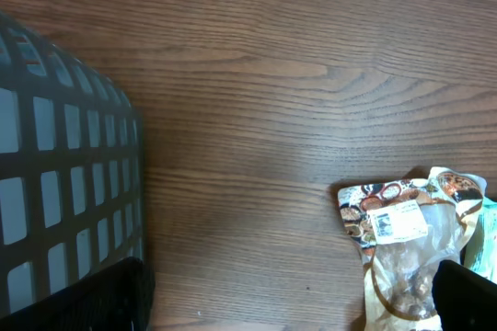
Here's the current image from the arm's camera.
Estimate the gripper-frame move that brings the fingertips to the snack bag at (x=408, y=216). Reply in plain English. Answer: The fingertips will meet the snack bag at (x=408, y=216) after a gripper-frame move of 11.2cm right, 9.8cm down and 16.7cm forward.
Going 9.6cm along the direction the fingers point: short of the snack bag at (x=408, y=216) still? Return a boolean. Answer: true
